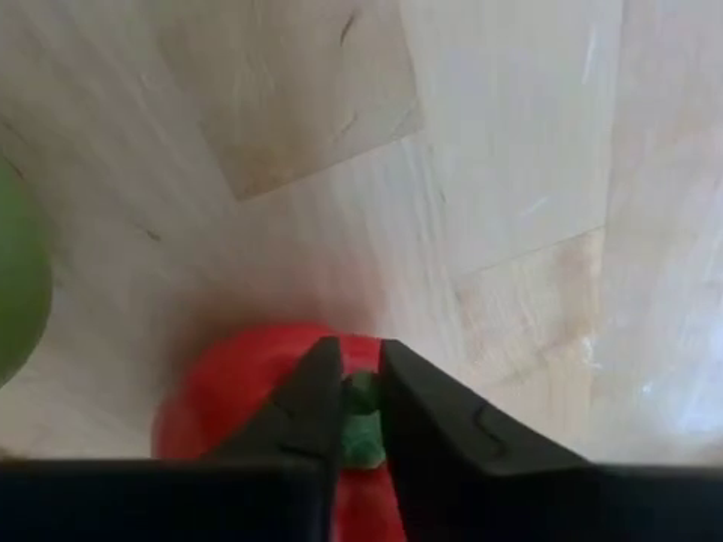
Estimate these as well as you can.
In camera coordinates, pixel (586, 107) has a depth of 12.4 cm.
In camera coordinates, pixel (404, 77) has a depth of 10.8 cm.
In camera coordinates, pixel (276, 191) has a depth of 11.9 cm.
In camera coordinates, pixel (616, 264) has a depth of 16.4 cm.
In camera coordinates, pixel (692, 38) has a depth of 11.8 cm.
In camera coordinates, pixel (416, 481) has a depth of 8.0 cm.
